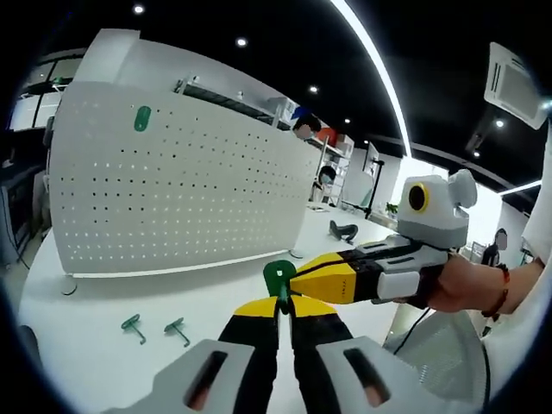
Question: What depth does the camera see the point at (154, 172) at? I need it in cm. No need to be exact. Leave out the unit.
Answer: 27

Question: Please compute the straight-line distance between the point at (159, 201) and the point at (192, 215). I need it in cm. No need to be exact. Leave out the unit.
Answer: 8

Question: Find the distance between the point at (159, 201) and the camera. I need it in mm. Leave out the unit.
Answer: 289

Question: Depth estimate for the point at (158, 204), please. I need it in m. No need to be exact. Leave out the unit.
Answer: 0.29

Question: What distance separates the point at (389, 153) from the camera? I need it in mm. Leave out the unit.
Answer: 5015

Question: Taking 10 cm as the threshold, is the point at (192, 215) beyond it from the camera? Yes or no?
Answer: Yes

